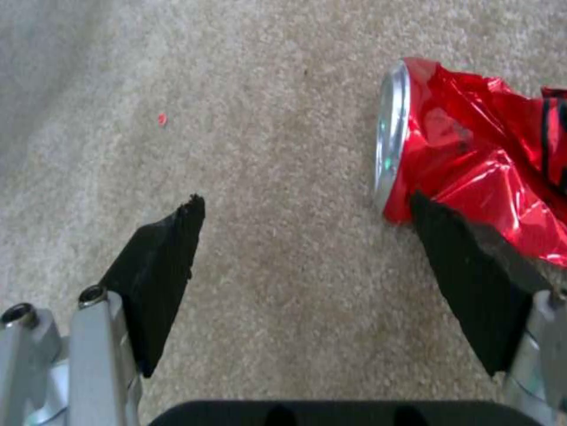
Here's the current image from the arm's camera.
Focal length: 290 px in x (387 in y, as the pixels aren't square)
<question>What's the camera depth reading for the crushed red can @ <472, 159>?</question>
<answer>Estimated at 0.120m.</answer>
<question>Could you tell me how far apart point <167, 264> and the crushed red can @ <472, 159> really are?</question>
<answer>Roughly 0.124m.</answer>
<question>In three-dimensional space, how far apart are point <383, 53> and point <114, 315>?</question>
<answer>Somewhere around 0.184m.</answer>
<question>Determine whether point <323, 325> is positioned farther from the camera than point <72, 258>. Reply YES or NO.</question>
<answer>NO</answer>
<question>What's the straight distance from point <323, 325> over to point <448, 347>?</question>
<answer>About 0.059m apart.</answer>
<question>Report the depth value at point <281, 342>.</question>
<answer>0.157m.</answer>
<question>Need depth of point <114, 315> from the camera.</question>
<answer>Maybe 0.072m.</answer>
